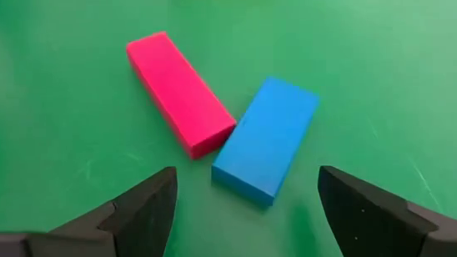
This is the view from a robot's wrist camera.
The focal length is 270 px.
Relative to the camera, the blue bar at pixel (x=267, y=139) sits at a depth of 121 mm.
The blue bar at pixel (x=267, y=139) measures 29 mm across.
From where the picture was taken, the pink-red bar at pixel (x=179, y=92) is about 135 mm away.
